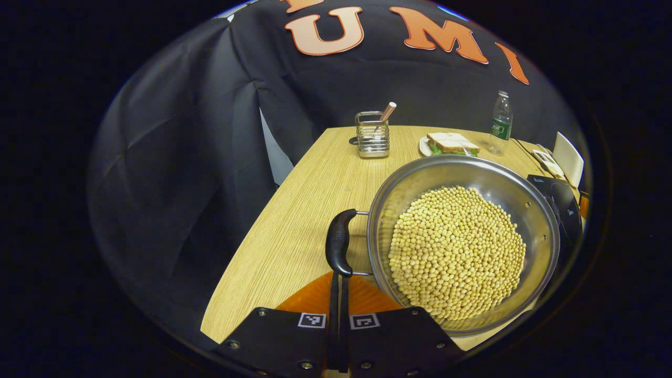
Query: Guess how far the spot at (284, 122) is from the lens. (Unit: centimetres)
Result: 62.8cm, roughly.
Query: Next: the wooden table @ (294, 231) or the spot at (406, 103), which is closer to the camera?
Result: It's the wooden table @ (294, 231).
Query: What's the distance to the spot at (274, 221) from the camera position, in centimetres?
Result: That's 23.9cm.
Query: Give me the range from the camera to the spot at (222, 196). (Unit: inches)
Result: It's about 20.4in away.
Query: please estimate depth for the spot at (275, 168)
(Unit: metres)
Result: It's roughly 0.771m from the lens.
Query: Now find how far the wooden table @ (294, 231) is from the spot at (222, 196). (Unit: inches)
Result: Just about 18.7in.
